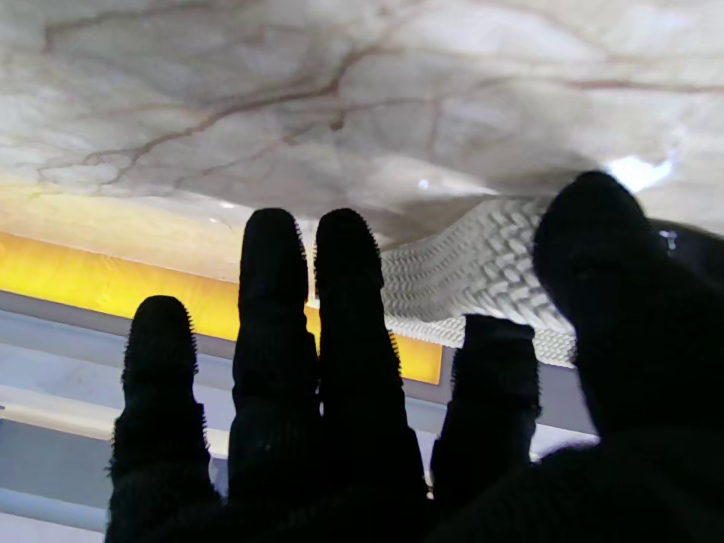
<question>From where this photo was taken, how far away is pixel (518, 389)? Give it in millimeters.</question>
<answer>111 millimeters</answer>
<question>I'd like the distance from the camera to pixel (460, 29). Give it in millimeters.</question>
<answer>61 millimeters</answer>
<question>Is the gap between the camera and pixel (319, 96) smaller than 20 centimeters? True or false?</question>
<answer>true</answer>
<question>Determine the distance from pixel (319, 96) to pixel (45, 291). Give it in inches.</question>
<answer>17.9 inches</answer>
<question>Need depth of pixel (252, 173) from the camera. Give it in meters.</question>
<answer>0.131 meters</answer>
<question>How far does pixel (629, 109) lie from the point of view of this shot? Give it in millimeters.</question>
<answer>71 millimeters</answer>
